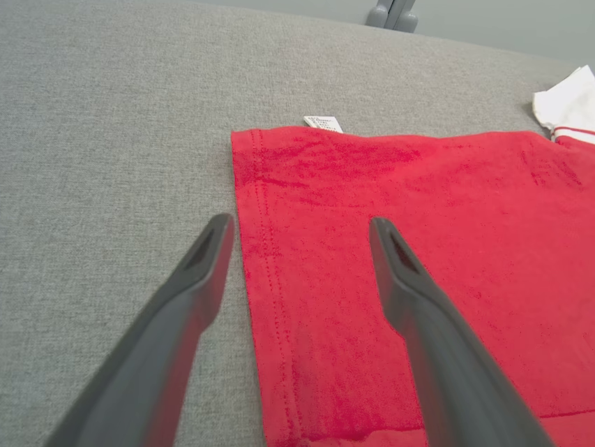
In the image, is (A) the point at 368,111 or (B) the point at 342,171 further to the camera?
(A) the point at 368,111

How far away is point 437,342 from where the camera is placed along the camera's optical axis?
0.069 metres

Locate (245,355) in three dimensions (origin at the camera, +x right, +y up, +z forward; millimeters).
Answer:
(-24, -61, 158)

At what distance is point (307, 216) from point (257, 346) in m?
0.076

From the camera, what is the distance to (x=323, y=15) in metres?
0.649

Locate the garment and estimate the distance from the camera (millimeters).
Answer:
(472, 248), 209 millimeters

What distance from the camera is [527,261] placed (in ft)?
0.701

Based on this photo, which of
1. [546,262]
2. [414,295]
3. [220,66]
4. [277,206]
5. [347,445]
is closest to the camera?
[414,295]

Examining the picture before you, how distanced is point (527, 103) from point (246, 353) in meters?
0.334

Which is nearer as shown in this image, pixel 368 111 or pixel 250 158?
pixel 250 158

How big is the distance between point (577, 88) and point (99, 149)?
407 mm

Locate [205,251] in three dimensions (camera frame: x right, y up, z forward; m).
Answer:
(-0.024, -0.007, 0.088)

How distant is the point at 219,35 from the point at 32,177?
7.23 inches

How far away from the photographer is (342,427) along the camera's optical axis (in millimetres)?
149

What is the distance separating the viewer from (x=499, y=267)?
0.207 m

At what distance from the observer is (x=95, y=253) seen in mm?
166

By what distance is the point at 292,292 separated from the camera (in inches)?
6.80

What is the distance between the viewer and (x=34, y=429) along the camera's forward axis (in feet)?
0.430
